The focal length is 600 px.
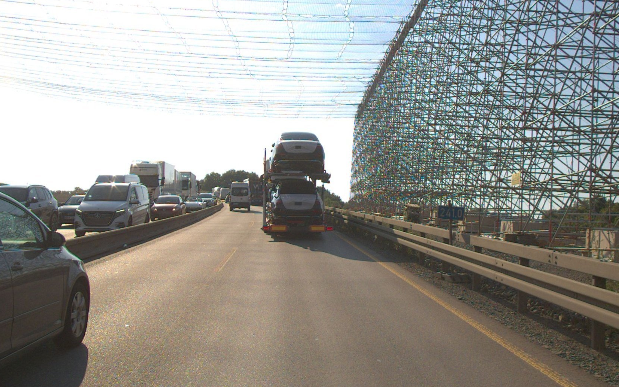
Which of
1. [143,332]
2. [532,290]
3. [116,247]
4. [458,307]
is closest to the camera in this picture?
[143,332]

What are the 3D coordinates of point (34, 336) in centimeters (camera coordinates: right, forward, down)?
(-228, 500, 113)

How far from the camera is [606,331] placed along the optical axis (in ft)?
20.8

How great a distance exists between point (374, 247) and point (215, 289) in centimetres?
907

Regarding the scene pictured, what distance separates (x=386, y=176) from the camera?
57.4 metres

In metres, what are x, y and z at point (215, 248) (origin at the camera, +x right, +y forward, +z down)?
(-2.72, 17.40, 1.51)

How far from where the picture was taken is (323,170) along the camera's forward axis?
21.7 meters

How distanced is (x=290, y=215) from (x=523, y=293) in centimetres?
1308

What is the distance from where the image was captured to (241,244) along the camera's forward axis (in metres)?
19.0

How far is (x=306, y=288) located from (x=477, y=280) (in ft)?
9.66

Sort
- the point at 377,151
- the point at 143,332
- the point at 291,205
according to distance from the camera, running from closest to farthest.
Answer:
the point at 143,332 < the point at 291,205 < the point at 377,151

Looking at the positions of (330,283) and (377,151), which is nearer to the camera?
(330,283)

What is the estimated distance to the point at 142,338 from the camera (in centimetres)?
642

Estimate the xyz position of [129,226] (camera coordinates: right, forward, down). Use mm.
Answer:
(-5546, 18549, 985)

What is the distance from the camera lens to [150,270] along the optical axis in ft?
39.4

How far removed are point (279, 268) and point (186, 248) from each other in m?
5.31

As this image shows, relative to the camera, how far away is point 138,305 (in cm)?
834

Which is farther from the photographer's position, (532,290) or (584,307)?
(532,290)

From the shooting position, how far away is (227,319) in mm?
7451

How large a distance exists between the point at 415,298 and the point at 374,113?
62.9 metres

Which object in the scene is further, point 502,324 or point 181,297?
point 181,297

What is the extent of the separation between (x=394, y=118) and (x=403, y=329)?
48.9 meters

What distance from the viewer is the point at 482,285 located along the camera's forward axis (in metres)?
10.4
